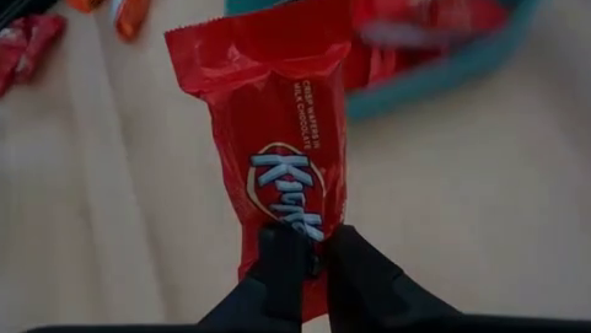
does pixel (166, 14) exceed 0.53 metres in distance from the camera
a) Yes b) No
b)
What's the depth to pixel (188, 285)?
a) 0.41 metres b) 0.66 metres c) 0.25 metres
c)
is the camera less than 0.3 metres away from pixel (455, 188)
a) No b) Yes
b)
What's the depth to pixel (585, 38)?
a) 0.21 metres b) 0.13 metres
a)
